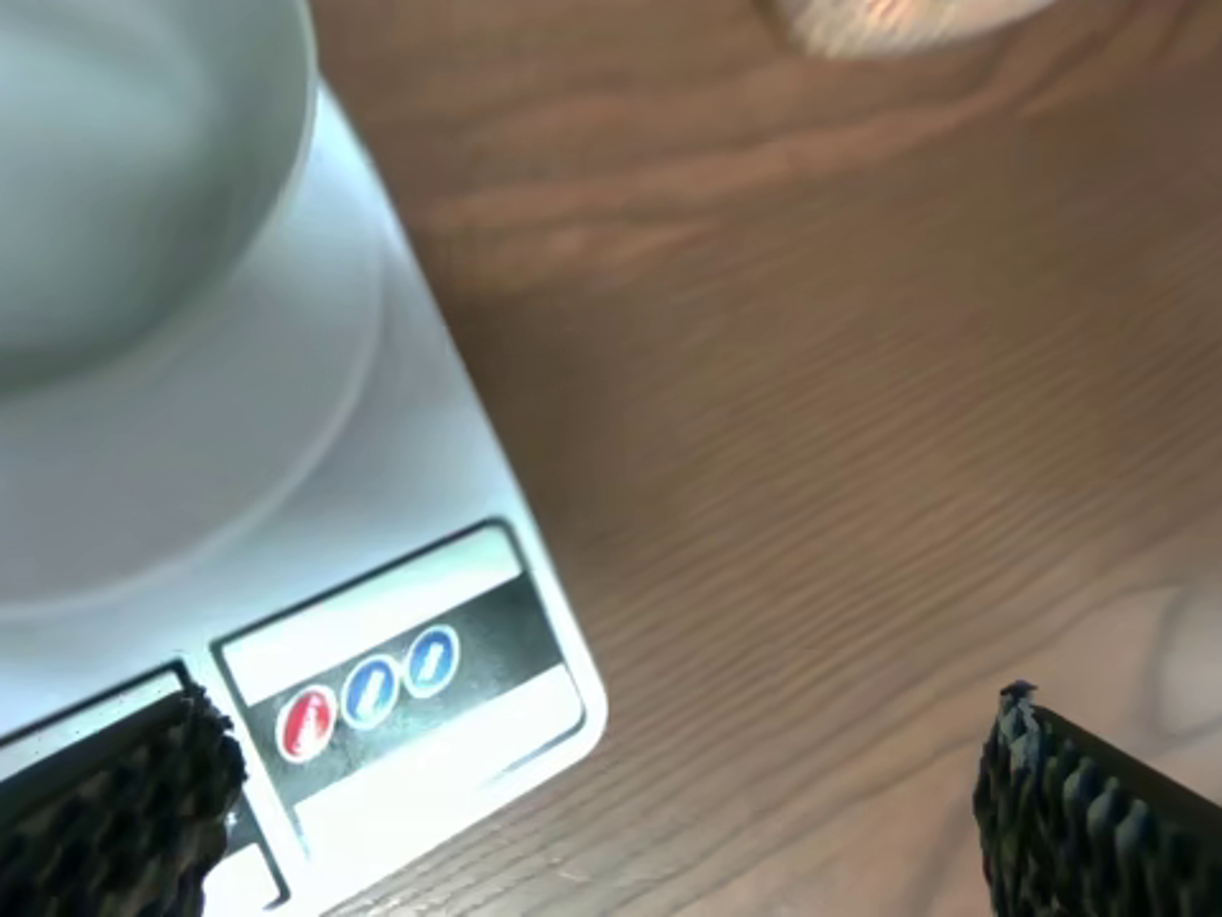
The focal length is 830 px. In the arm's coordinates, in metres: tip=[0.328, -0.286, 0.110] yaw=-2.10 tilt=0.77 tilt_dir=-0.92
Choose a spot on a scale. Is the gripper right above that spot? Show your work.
Scale: pixel (393, 472)
Going straight down, the gripper lands at: (456, 706)
Gap right in the image ≈ -0.018 m
Gap up in the image ≈ 0.051 m
Image right, in the arm's axes = (cos(yaw), sin(yaw)) = (cos(-2.10), sin(-2.10)) = (-0.505, -0.863)
Image up, in the arm's axes = (-sin(yaw), cos(yaw)) = (0.863, -0.505)
Move = gap right × image right + gap up × image up = -0.018 × (-0.505, -0.863) + 0.051 × (0.863, -0.505) = (0.053, -0.010) m
Target = tip + move = (0.328, -0.286) + (0.053, -0.010) = (0.381, -0.296) m
Length of the move = √(0.053² + (-0.010)²) = 0.054 m
Lined up (within 0.02 m)? 0.054 ≥ 0.02, so no
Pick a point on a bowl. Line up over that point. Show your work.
Bowl: pixel (24, 177)
Going straight down, the gripper lands at: (456, 706)
Gap right in the image ≈ -0.092 m
Gap up in the image ≈ 0.098 m
Image right, in the arm's axes = (cos(yaw), sin(yaw)) = (cos(-2.10), sin(-2.10)) = (-0.505, -0.863)
Image up, in the arm's axes = (-sin(yaw), cos(yaw)) = (0.863, -0.505)
Move = gap right × image right + gap up × image up = -0.092 × (-0.505, -0.863) + 0.098 × (0.863, -0.505) = (0.131, 0.030) m
Target = tip + move = (0.328, -0.286) + (0.131, 0.030) = (0.459, -0.256) m
Length of the move = √(0.131² + 0.030²) = 0.134 m
Lined up to begin with (within 0.02 m)? 0.134 ≥ 0.02, so no
